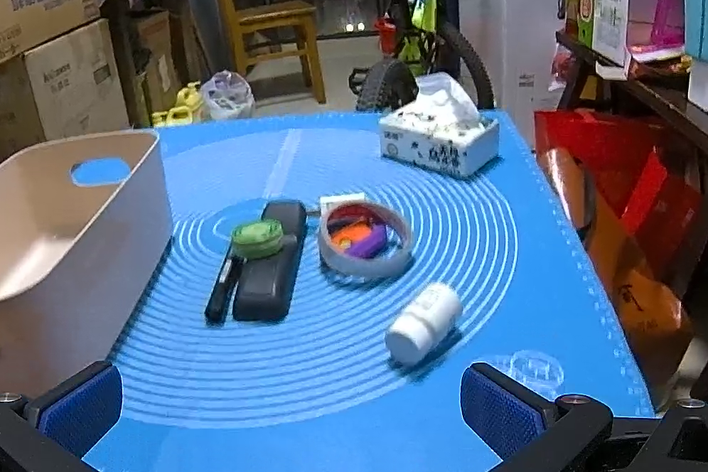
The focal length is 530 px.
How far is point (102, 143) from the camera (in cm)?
56.7
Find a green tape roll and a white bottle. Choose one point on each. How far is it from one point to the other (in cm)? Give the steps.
Green tape roll: pixel (255, 237), depth ≈ 48.9 cm
White bottle: pixel (424, 323), depth ≈ 37.7 cm
Difference across the image ≈ 14.6 cm
Depth difference = 48.9 - 37.7 = 11.2 cm
Straight-line distance = √(difference across the image² + depth difference²) = √(14.6² + 11.2²) = 18.4 cm
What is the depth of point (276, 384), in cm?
38.7
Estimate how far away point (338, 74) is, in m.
2.679
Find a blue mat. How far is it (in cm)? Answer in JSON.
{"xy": [500, 244], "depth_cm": 50.0}
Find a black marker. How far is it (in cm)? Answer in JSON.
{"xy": [224, 280], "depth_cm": 48.3}
